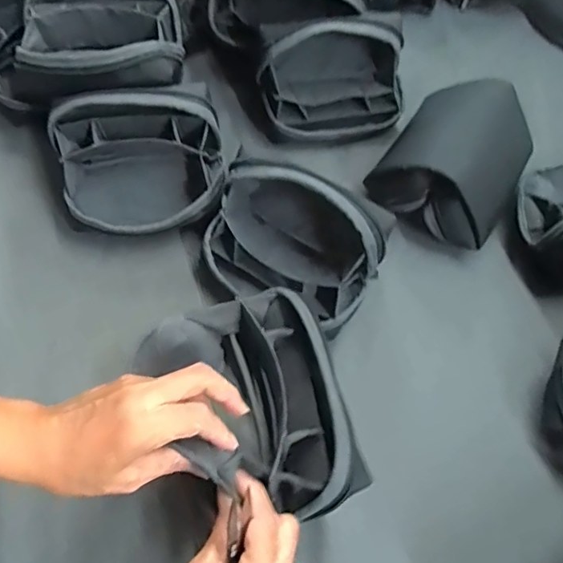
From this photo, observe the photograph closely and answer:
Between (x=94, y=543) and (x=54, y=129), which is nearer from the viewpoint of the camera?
(x=94, y=543)

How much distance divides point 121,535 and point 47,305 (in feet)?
0.81

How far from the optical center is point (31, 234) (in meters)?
0.58

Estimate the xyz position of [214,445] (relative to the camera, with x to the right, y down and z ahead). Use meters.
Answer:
(-0.044, 0.105, 0.332)

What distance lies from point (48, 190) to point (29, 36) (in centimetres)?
17.1

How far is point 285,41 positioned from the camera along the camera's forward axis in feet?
1.68

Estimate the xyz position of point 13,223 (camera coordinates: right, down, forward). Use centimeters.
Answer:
(-31.6, -7.0, 58.2)

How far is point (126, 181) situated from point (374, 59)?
1.062ft

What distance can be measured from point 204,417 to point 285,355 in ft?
0.35

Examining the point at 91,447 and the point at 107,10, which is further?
the point at 107,10

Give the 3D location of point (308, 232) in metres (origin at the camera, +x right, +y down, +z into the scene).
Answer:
(0.026, -0.051, 0.500)

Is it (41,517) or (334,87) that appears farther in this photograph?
(334,87)

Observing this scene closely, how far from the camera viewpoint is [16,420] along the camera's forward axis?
12.14 inches

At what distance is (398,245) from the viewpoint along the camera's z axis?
0.58m

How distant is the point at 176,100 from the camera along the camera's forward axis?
1.601 ft

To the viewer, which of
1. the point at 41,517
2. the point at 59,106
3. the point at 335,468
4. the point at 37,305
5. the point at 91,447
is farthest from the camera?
the point at 37,305

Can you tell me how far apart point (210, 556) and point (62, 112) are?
0.41 meters

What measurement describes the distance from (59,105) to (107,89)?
0.162 feet

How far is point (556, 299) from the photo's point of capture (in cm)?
55.7

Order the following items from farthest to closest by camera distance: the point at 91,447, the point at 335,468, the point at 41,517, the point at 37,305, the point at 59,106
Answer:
the point at 37,305 → the point at 59,106 → the point at 41,517 → the point at 335,468 → the point at 91,447

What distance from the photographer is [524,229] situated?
1.782 feet

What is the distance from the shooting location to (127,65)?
48.8 cm

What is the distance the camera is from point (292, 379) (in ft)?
1.31
